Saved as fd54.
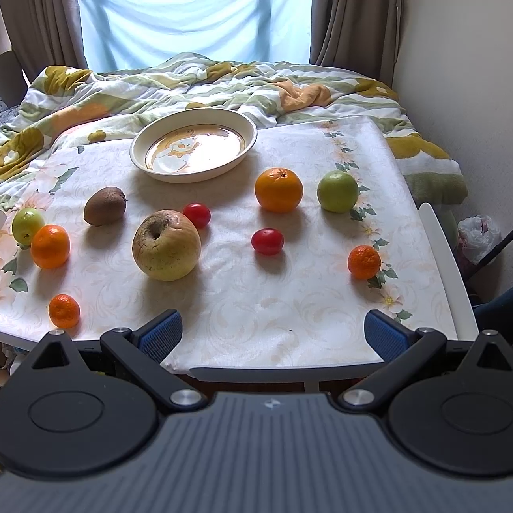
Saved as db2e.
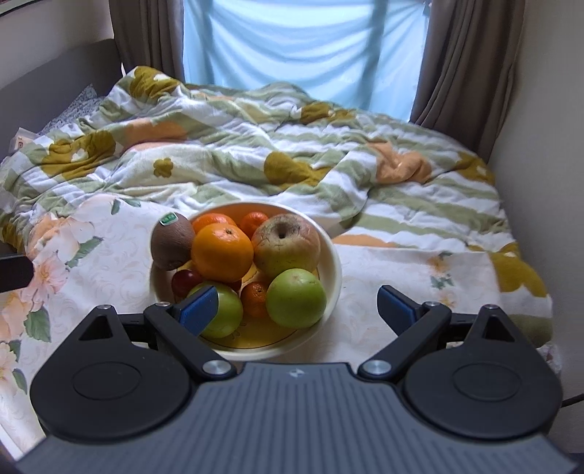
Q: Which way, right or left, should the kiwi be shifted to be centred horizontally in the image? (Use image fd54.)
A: right
